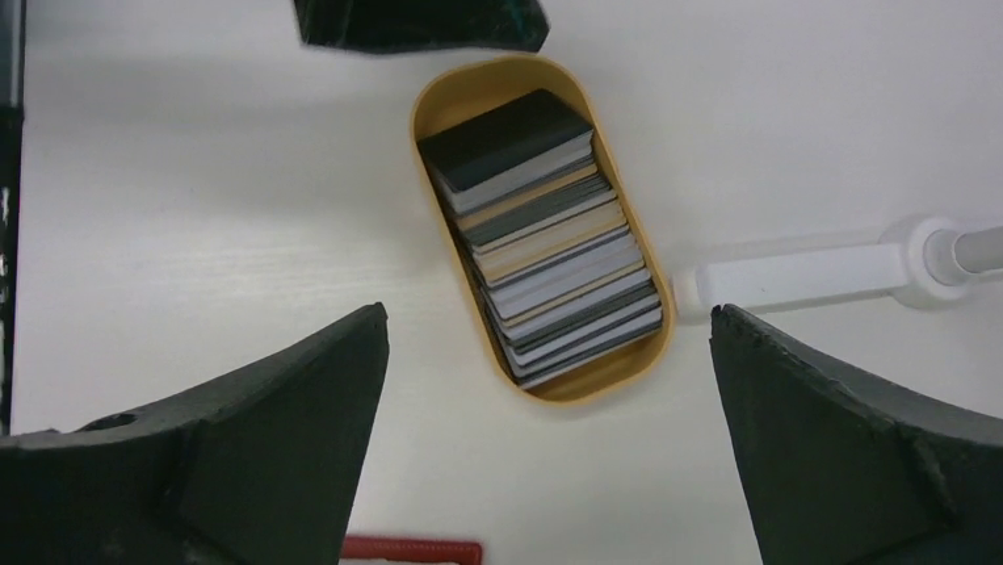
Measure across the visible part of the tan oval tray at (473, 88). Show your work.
Physical span ≈ 19.0 cm
Edge pixels: (474, 64), (607, 390)
Span in the image = sqrt((607 - 474)^2 + (390 - 64)^2) = 352 px
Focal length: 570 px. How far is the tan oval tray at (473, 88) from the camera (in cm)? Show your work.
Depth = focal length * physical span / span in the image = 570 * 19.0 / 352 = 30.8 cm
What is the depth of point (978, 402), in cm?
37.3
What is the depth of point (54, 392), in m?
0.279
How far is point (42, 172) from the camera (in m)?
0.298
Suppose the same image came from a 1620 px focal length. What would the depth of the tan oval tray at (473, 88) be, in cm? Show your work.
Depth = focal length * physical span / span in the image = 1620 * 19.0 / 352 = 87.4 cm
